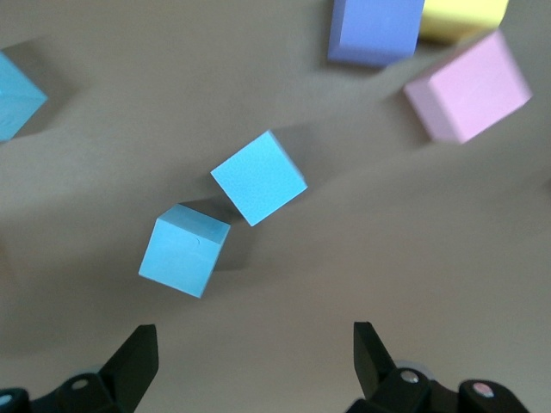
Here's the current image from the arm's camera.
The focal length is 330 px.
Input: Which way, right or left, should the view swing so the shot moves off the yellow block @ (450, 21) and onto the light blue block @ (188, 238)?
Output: left
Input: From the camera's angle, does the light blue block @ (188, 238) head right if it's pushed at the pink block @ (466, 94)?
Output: yes
